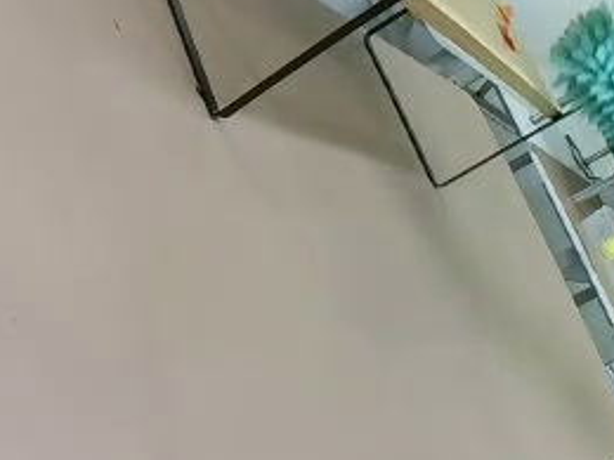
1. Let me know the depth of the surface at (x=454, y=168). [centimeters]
102.0 cm
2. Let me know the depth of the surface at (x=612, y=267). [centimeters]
216.5 cm
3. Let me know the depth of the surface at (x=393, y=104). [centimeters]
94.1 cm
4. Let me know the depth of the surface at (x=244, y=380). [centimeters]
45.9 cm
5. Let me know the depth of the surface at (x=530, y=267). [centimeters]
110.4 cm
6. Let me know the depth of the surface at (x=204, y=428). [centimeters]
41.2 cm
